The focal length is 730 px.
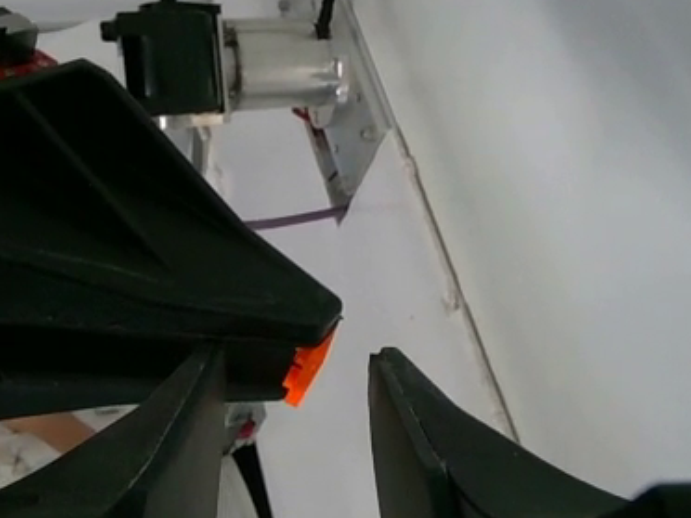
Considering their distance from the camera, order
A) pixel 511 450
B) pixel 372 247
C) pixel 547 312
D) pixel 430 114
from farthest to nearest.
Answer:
1. pixel 372 247
2. pixel 430 114
3. pixel 547 312
4. pixel 511 450

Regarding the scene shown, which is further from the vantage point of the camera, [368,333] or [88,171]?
[368,333]

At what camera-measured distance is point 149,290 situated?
134 millimetres

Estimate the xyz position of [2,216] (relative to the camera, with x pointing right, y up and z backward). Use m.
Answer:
(-0.063, 0.008, -0.131)

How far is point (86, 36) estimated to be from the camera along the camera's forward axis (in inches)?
30.49

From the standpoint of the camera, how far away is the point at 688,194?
0.266 meters

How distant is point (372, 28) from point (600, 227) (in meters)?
0.242

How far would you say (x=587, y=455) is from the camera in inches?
13.30

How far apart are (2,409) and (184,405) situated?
0.182 feet

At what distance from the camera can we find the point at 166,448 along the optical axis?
0.090m

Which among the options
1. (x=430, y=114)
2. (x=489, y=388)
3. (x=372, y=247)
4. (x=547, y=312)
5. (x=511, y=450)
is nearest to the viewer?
(x=511, y=450)

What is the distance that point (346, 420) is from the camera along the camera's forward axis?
2.014ft

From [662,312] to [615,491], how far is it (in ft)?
0.293

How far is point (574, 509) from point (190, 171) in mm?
113

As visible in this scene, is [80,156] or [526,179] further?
[526,179]

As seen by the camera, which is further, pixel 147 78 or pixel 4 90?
pixel 147 78

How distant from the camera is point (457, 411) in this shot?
106 mm

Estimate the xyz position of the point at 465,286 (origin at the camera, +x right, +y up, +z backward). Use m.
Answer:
(0.067, -0.016, -0.419)

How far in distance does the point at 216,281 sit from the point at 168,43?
358 mm

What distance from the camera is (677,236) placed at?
274 millimetres

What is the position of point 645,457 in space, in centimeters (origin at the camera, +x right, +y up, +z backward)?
(12.2, -8.1, -30.3)

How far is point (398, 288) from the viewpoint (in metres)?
0.492

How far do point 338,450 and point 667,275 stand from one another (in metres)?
0.420
